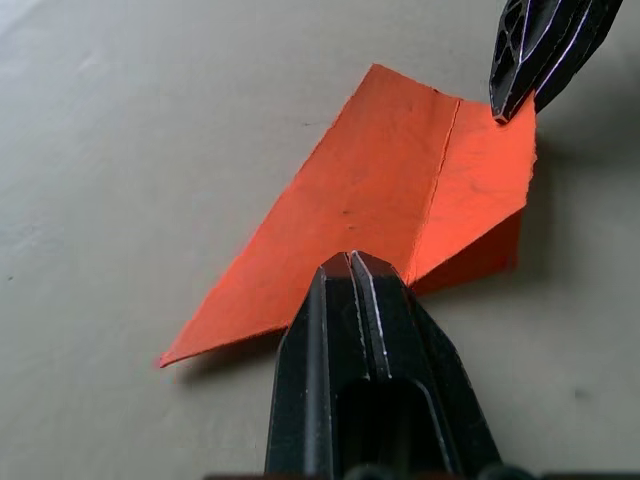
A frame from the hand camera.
Of pixel column 266, row 328 and pixel column 51, row 160, which sits deeper in the scene?
pixel column 51, row 160
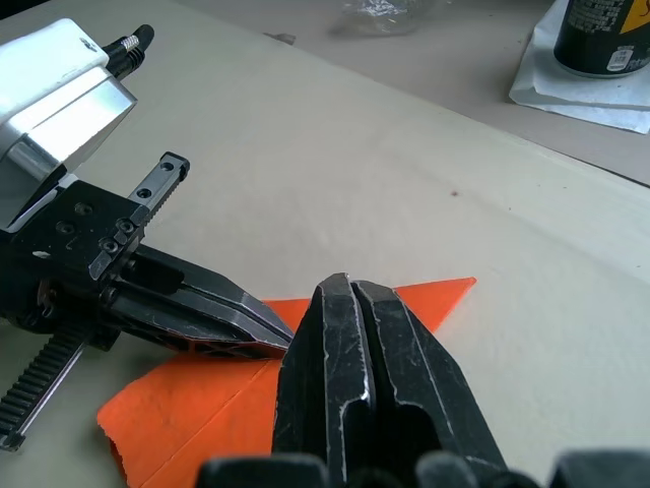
Of pixel column 302, row 26 and pixel column 558, row 394, which sits deeper in the scene?
pixel column 302, row 26
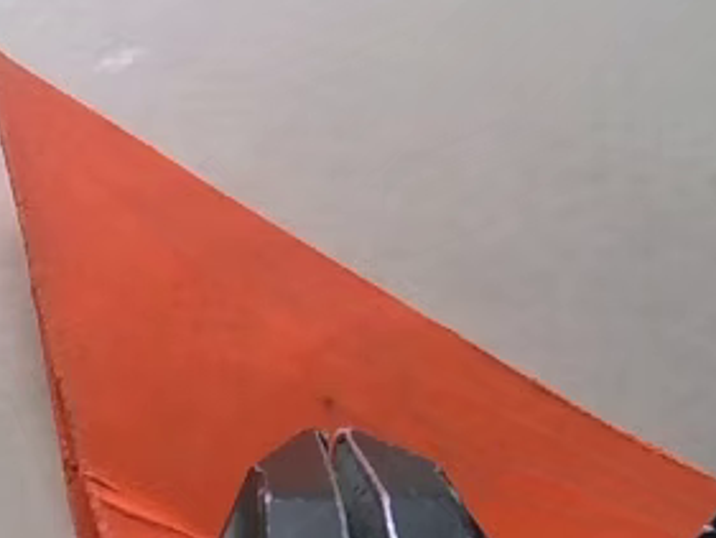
Of pixel column 457, row 108 and pixel column 301, row 215, which sits deeper in the scene?
pixel column 457, row 108
